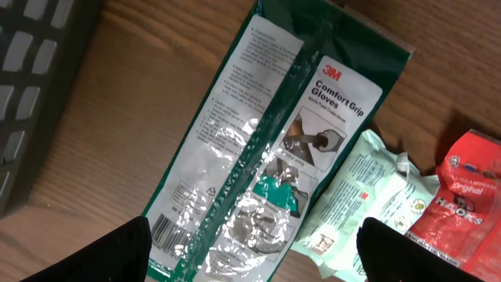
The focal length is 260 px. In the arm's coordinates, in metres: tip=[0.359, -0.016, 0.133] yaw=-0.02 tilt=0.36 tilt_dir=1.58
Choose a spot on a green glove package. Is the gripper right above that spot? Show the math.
Green glove package: pixel (308, 73)
Spot straight below the gripper: (252, 165)
Error right in the picture ≈ 0.045 m
Error up in the picture ≈ 0.079 m
Picture right, in the arm's axes = (cos(yaw), sin(yaw)) = (cos(-0.02), sin(-0.02)) = (1.000, -0.020)
Picture up, in the arm's axes = (-sin(yaw), cos(yaw)) = (0.020, 1.000)
Move = error right × picture right + error up × picture up = 0.045 × (1.000, -0.020) + 0.079 × (0.020, 1.000) = (0.047, 0.078) m
New position = tip + move = (0.359, -0.016) + (0.047, 0.078) = (0.406, 0.062) m
Length of the move = √(0.047² + 0.078²) = 0.091 m
Lined up (within 0.02 m)? 0.091 ≥ 0.02, so no
